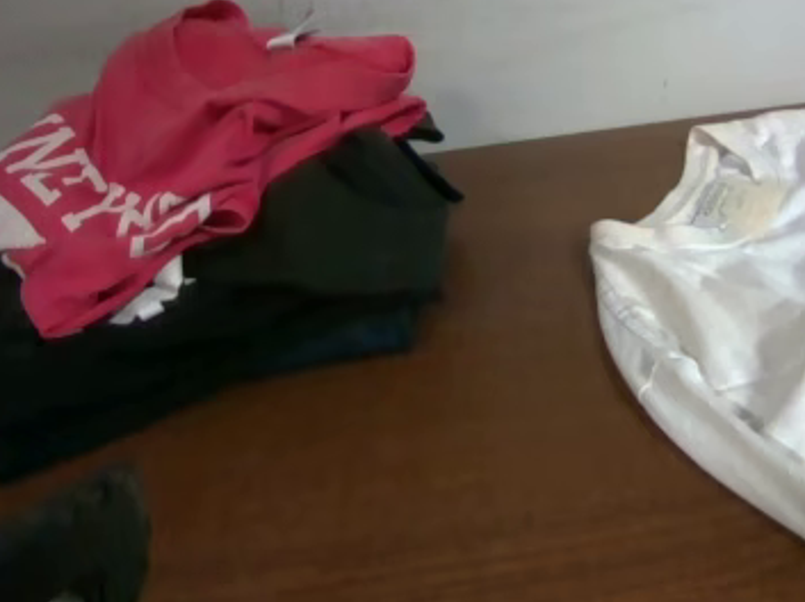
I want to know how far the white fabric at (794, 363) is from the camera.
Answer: Maybe 33.2 cm.
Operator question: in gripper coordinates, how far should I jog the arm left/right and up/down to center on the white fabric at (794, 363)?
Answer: You'd move 12.8 cm to the right and 12.8 cm down.
